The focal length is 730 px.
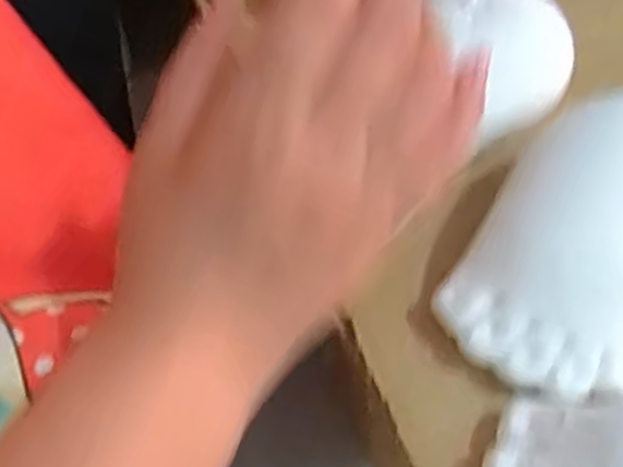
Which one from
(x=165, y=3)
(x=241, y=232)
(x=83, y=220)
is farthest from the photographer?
(x=165, y=3)

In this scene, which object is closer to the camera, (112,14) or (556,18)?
(556,18)

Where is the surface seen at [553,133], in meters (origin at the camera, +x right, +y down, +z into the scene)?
(0.093, -0.037, 0.292)

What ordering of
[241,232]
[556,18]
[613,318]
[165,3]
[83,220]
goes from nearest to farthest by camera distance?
[241,232] → [613,318] → [556,18] → [83,220] → [165,3]

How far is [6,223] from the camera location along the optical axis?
1.126 feet

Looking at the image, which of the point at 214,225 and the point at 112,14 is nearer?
the point at 214,225

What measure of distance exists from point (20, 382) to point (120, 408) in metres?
0.050

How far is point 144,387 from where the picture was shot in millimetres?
223

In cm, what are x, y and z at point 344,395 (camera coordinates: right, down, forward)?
(3.1, 15.4, 68.4)

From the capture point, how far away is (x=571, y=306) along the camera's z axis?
26.2 cm

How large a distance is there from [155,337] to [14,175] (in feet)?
0.560

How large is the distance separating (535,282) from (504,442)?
0.059 metres

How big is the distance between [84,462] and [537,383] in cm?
16.0

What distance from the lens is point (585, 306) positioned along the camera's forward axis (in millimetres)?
261

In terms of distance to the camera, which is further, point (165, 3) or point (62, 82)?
point (165, 3)

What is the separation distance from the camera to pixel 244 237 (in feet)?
0.702

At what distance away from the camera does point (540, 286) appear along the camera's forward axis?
0.267m

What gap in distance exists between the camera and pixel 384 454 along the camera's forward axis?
665 millimetres

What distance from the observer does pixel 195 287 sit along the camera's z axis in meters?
0.220

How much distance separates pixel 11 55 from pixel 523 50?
241 mm

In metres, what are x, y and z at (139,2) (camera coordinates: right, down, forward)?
(-0.182, -0.240, 0.792)

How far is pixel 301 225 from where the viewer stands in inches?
8.34
